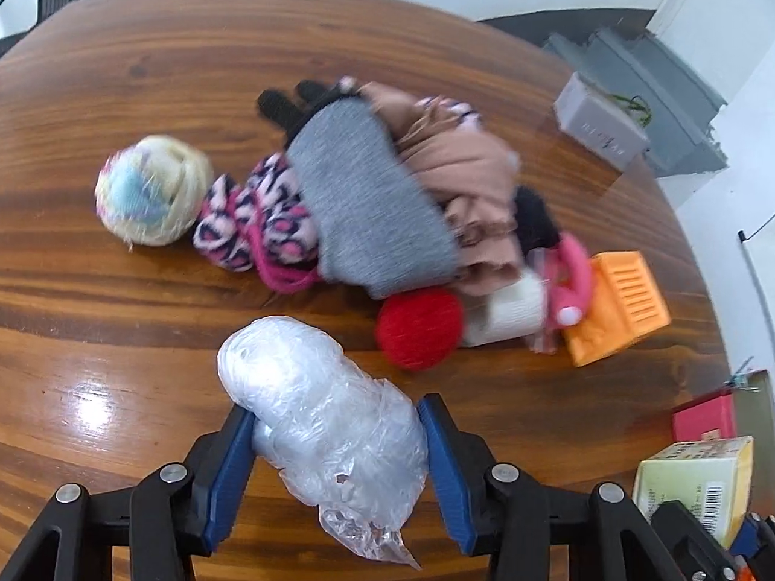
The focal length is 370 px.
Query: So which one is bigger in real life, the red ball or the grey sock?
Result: the grey sock
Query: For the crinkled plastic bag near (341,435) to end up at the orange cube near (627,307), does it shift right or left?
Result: right
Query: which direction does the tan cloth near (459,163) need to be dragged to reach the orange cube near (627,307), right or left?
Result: right
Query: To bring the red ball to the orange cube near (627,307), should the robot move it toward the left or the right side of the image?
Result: right
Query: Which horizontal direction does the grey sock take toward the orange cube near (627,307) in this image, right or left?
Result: right
